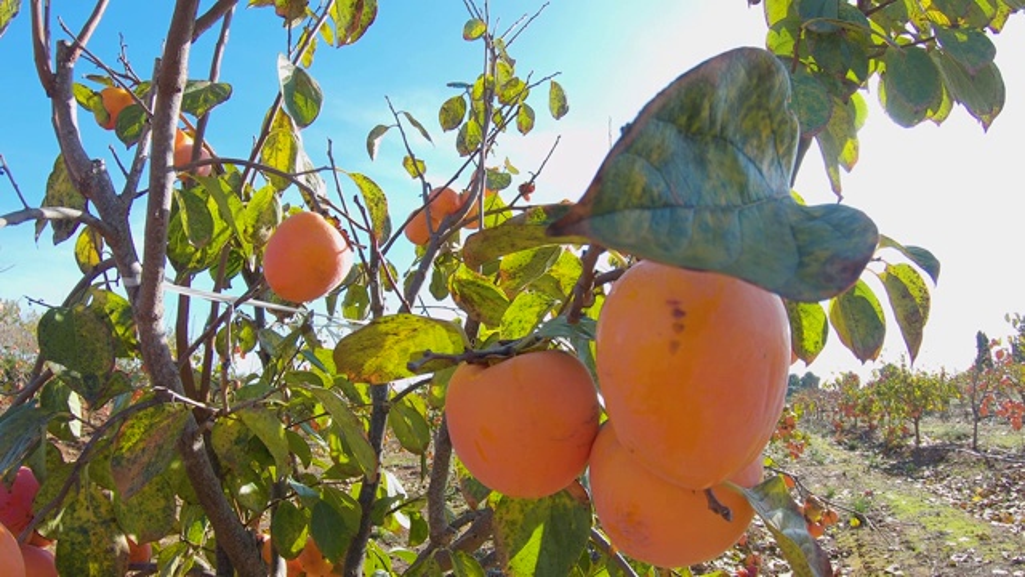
the large green leaf seen at <723, 186> vs the large orange persimmon seen at <692, 369> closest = The large green leaf
point <497, 443> vs point <787, 273> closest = Point <787, 273>
point <734, 411> vs point <655, 164> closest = Point <655, 164>
the large green leaf seen at <723, 186> to point <787, 273> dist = 3.9cm
3D dist the large orange persimmon seen at <692, 369> to point <734, 411> = 2.7cm
